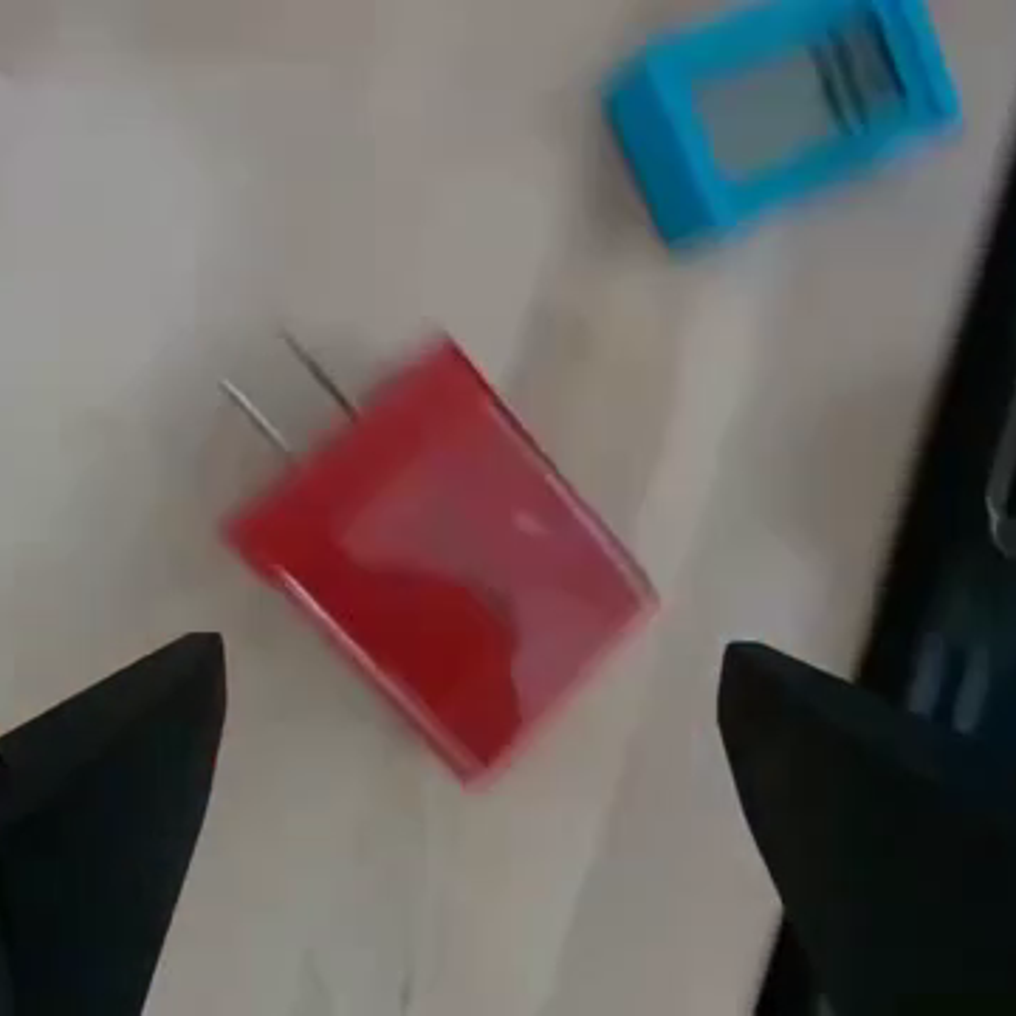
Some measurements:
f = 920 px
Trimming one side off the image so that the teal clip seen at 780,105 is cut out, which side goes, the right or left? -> right
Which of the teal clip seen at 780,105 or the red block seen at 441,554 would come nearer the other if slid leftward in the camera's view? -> the teal clip
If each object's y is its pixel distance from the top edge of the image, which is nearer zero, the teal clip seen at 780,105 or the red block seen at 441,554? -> the teal clip
